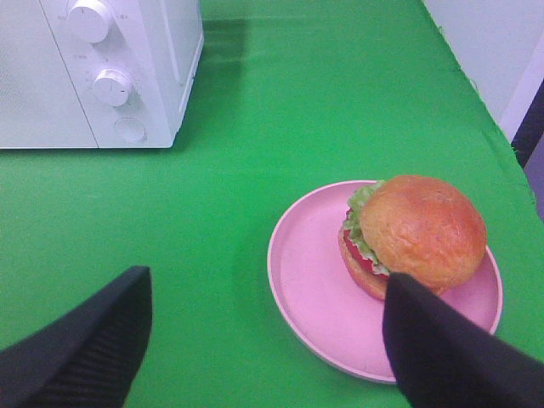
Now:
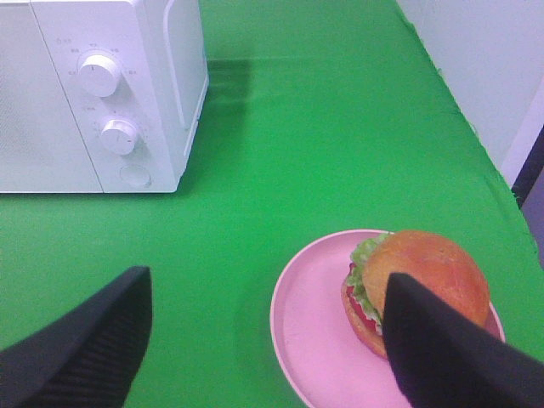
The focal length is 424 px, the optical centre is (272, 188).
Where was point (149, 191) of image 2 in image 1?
[144, 146]
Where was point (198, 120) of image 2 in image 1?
[193, 77]
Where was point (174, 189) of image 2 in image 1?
[170, 145]
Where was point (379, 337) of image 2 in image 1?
[376, 278]
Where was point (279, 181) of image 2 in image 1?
[276, 137]
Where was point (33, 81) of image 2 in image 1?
[23, 27]
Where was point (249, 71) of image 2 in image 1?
[245, 31]
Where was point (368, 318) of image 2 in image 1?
[365, 258]
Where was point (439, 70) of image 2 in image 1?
[440, 27]
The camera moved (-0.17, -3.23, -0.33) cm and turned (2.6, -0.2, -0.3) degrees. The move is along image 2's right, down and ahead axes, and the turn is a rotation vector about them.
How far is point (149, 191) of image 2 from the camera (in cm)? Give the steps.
Match in image 1: (144, 146)
Lens distortion: small
Corrected for the turn = (144, 146) rotated by (-2.6, 0.2, 0.3) degrees = (146, 165)
Shift in y = 165 - 191 = -26 px
Pixels from centre = 165 - 188 = -23 px
Depth = (focal length * move down - pixels from centre * move ahead) / shift = (424 * (-3.23) - (-23) * (-0.33)) / (-26) = (-1369.52 - 7.59) / (-26) = -1377.11 / (-26) = 53.0 cm
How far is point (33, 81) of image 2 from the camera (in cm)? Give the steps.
Match in image 1: (23, 27)
Lens distortion: small
Corrected for the turn = (23, 27) rotated by (-2.6, 0.2, 0.3) degrees = (30, 48)
Shift in y = 48 - 81 = -33 px
Pixels from centre = 48 - 188 = -140 px
Depth = (focal length * move down - pixels from centre * move ahead) / shift = (424 * (-3.23) - (-140) * (-0.33)) / (-33) = (-1369.52 - 46.2) / (-33) = -1415.72 / (-33) = 42.9 cm
